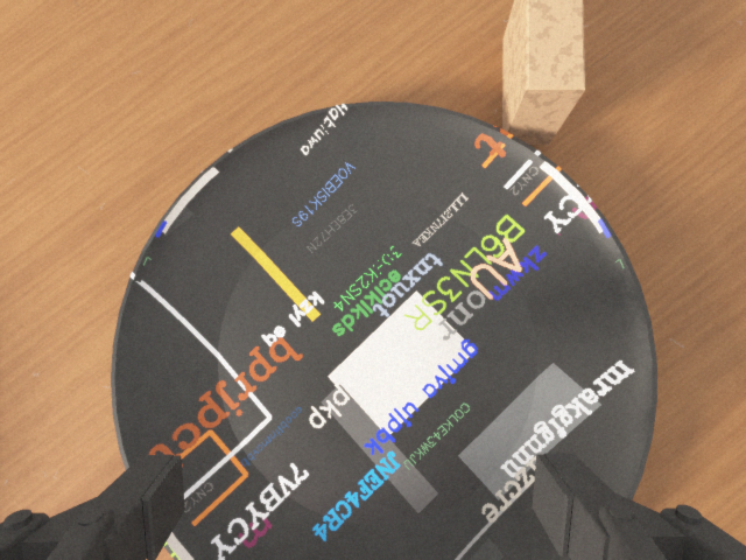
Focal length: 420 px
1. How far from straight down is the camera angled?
11 deg
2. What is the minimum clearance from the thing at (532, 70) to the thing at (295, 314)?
4 millimetres
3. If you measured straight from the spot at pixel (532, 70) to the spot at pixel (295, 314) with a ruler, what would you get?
127 millimetres
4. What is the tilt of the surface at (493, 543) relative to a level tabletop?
22 deg
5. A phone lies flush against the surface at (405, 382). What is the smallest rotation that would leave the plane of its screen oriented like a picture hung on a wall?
90 deg
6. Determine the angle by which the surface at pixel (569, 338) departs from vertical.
70 deg
